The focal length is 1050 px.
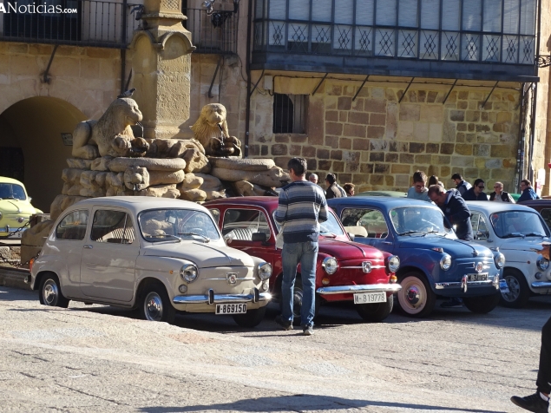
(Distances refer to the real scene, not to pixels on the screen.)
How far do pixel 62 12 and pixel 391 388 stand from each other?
20474 mm

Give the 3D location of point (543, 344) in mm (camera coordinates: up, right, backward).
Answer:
(-905, 1763, -6906)

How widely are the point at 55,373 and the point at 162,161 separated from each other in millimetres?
8504

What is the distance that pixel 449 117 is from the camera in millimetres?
29234

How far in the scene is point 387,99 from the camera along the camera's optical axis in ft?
93.8

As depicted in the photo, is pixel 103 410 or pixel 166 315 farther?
pixel 166 315

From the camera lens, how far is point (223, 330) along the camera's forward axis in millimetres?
11598

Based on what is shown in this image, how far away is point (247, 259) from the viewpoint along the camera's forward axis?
11.4 metres

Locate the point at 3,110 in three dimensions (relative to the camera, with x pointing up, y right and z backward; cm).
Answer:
(234, -665, -2554)

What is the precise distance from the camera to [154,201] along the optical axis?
12.0 m

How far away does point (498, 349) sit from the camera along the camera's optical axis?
35.1 ft

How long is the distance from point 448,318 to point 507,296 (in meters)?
2.26

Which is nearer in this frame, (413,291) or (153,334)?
(153,334)

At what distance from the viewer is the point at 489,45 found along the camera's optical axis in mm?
28349

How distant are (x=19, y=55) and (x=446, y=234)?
14812mm

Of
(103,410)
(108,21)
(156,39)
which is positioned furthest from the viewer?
(108,21)

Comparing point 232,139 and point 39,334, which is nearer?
point 39,334

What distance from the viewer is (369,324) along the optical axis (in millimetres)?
12562

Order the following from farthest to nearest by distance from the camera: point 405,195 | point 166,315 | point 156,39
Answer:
point 405,195 → point 156,39 → point 166,315

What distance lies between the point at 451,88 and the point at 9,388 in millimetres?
23450

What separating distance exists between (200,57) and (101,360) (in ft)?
65.8

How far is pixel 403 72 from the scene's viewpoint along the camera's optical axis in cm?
2754

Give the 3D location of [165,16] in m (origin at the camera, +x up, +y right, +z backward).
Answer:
(2.99, -1.73, -16.43)
